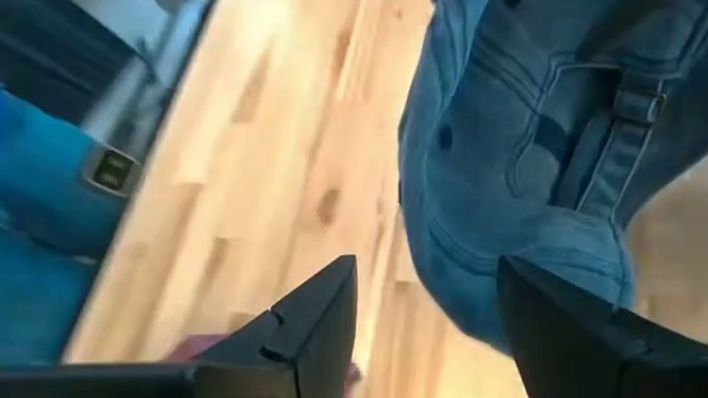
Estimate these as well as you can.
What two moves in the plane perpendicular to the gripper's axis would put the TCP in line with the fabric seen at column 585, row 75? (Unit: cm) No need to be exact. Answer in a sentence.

To center the fabric seen at column 585, row 75 on the tool axis, the gripper moves 7 centimeters to the right and 4 centimeters up.

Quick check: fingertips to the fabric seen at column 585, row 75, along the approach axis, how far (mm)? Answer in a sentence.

The approach depth from the fingertips to the fabric seen at column 585, row 75 is about 90 millimeters.

